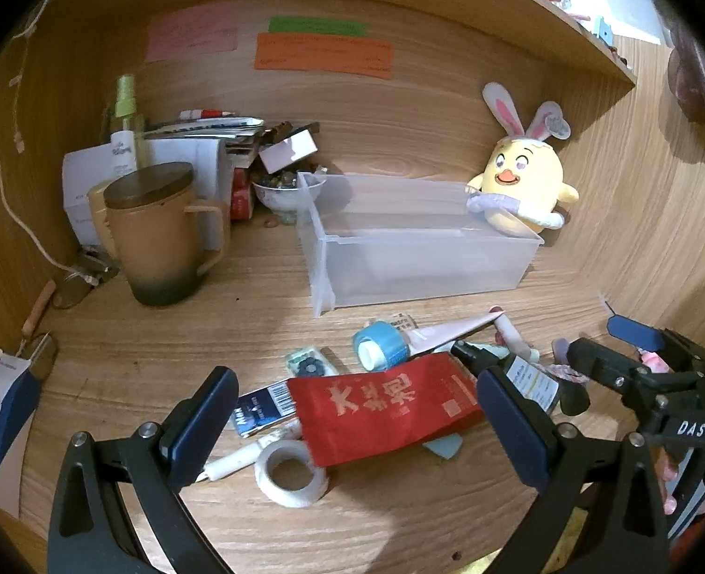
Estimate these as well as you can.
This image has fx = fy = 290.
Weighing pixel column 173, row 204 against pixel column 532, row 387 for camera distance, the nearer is pixel column 532, row 387.
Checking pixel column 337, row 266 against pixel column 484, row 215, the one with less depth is pixel column 337, row 266.
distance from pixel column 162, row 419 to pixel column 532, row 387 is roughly 257 mm
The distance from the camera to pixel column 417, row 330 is 233 mm.
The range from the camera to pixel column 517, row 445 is 68 mm.
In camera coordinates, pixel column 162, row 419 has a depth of 152 mm.
